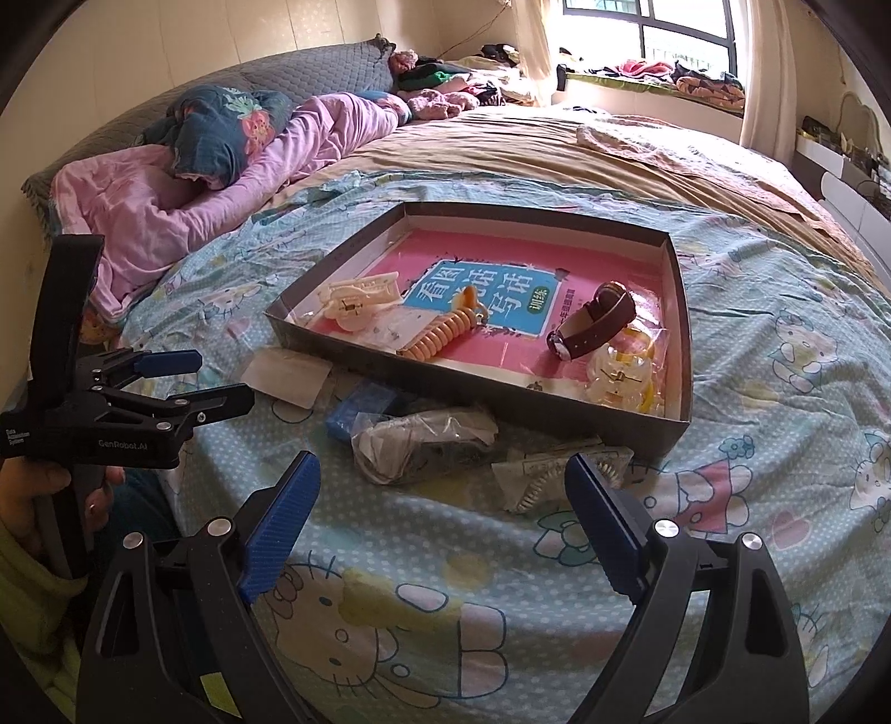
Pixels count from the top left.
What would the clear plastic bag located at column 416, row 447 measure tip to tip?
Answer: 74 mm
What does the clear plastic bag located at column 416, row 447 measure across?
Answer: 34 mm
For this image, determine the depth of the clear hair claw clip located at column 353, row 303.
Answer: 262 mm
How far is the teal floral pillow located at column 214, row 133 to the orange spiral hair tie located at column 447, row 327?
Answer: 634 mm
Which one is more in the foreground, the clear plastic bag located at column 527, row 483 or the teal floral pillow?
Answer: the clear plastic bag
